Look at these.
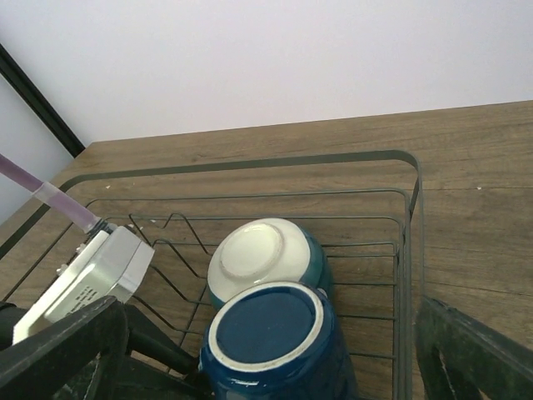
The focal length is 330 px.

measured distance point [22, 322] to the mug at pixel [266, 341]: 4.7 inches
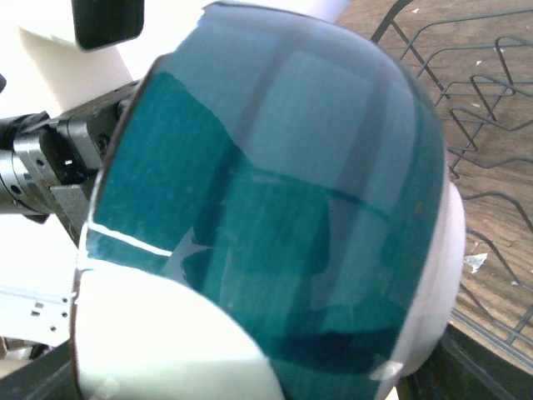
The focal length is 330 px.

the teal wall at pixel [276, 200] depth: 2.1 inches
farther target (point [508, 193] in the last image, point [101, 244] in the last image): Point [508, 193] in the last image
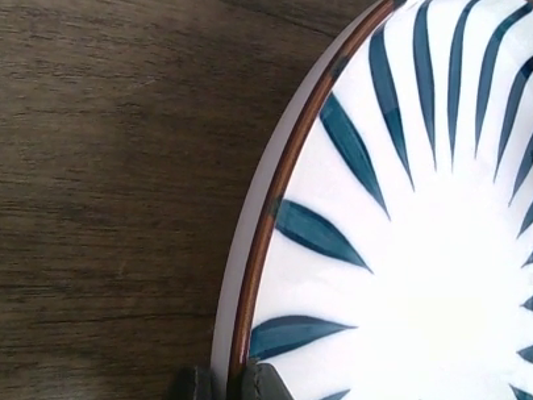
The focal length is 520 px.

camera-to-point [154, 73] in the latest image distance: 5.1 inches
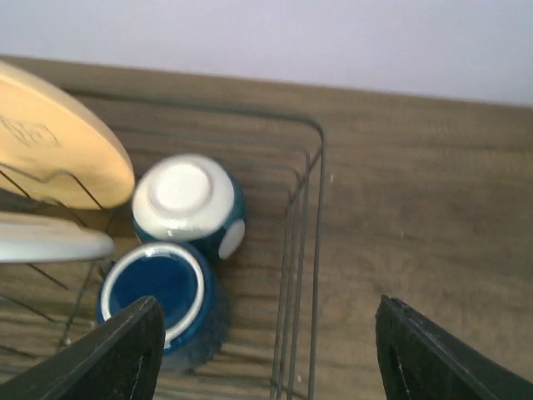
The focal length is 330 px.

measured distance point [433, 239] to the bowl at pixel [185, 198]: 10.8 inches
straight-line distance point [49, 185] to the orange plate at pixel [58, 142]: 2.6 inches
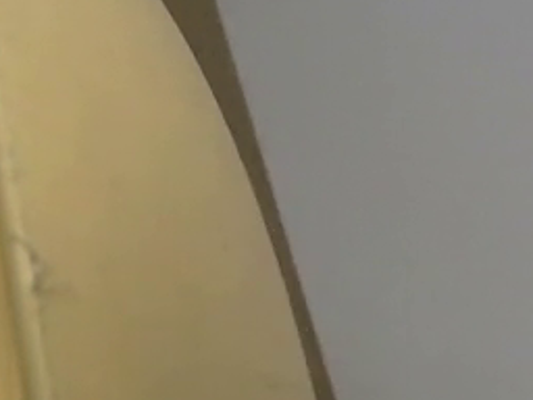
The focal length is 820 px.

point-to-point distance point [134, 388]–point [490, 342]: 13.0 inches
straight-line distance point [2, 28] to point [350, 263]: 14.7 inches
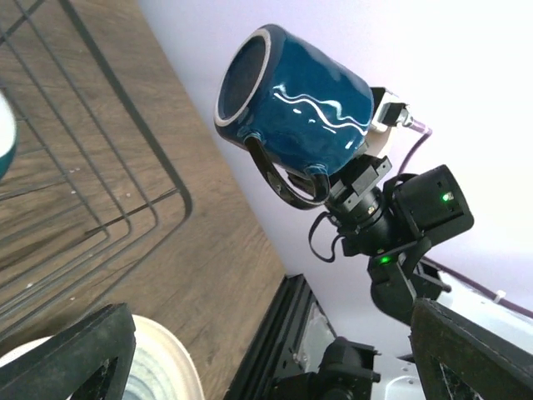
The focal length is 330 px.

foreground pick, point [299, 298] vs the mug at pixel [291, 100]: The mug at pixel [291, 100]
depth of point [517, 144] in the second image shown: 11.1 inches
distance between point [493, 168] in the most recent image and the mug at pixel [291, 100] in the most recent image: 21.1 inches
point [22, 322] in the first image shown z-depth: 5.9 inches
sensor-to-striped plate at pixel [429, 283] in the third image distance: 6.3 inches
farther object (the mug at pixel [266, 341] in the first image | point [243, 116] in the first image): Point [243, 116] in the first image
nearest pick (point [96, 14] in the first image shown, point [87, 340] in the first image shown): Point [87, 340] in the first image shown
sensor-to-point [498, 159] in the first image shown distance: 14.4 inches
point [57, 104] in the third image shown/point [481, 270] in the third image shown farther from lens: Point [481, 270] in the third image shown
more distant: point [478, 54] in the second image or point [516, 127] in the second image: Point [478, 54] in the second image
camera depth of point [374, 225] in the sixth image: 13.4 inches
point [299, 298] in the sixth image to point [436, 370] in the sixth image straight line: 24.3 inches
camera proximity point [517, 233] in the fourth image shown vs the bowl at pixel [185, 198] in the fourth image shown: The bowl at pixel [185, 198] in the fourth image shown
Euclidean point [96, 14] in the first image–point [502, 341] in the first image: 26.4 inches
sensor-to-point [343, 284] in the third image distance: 5.0 inches
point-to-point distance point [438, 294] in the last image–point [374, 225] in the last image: 3.9 inches
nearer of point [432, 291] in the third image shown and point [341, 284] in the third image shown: Point [341, 284] in the third image shown
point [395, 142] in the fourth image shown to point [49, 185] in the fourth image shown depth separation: 3.9 inches
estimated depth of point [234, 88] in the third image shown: 5.6 inches
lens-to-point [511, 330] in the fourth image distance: 12.5 inches
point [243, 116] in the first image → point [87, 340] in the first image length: 21.8 inches
